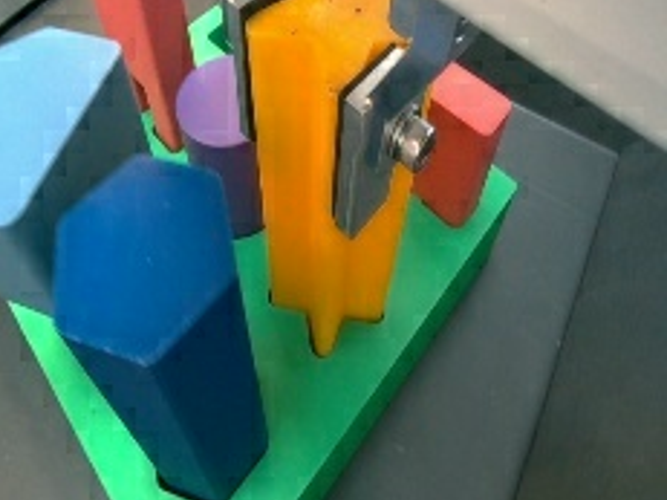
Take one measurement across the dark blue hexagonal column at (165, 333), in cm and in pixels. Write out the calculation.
Physical size: about 4.2 cm
Opposite edges: (74, 350), (244, 320)
Apparent size = sqrt((244 - 74)^2 + (350 - 320)^2) = 173 px
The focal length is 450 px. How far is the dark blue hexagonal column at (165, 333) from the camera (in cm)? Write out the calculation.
Depth = focal length * physical size / apparent size = 450 * 4.2 / 173 = 10.9 cm
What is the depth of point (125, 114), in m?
0.164
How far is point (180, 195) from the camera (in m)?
0.121
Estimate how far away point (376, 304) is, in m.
0.205
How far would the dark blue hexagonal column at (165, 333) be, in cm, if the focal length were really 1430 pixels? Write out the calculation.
Depth = focal length * physical size / apparent size = 1430 * 4.2 / 173 = 34.7 cm
